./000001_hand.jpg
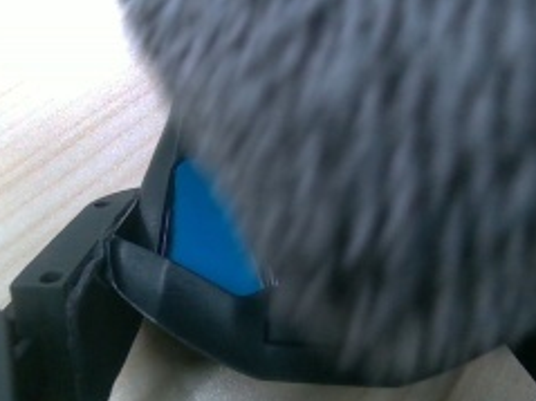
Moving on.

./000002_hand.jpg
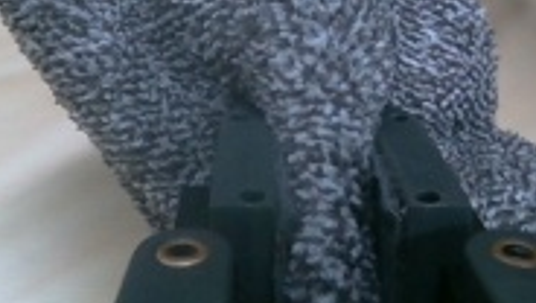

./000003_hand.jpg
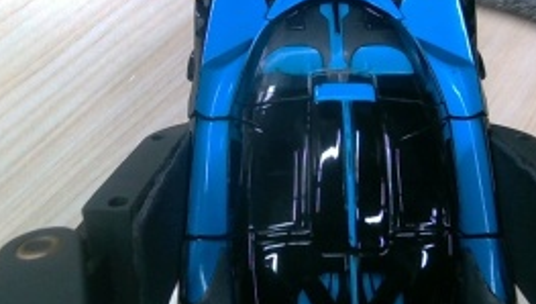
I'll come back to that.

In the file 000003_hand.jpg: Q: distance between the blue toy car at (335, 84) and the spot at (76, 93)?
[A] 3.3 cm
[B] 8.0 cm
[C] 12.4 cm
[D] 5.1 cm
[C]
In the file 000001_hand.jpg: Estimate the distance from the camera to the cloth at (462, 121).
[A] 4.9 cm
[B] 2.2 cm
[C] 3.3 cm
[A]
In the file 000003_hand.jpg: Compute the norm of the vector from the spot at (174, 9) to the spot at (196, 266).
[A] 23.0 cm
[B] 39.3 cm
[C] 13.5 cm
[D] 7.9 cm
[C]
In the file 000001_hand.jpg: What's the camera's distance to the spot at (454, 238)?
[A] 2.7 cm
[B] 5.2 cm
[B]
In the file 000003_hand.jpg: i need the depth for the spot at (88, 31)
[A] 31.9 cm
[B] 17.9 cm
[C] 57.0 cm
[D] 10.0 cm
[B]
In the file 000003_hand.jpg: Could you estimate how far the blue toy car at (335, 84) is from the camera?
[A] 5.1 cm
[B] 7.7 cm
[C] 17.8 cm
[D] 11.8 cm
[B]
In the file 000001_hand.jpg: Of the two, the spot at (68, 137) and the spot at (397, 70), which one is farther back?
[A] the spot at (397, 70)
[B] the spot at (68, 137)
[B]
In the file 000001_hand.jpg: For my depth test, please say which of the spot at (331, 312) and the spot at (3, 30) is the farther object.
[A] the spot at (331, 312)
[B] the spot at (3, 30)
[B]
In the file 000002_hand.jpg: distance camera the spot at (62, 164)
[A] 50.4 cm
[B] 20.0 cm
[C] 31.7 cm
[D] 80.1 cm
[B]
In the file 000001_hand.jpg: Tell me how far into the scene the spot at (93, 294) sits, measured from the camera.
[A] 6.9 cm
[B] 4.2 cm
[A]
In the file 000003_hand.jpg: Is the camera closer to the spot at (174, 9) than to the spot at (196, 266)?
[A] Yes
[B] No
[B]
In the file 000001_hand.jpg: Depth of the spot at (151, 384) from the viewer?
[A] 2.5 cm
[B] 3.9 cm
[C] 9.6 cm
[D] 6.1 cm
[C]
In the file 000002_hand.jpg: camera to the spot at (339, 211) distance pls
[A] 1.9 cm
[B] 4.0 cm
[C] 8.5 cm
[C]
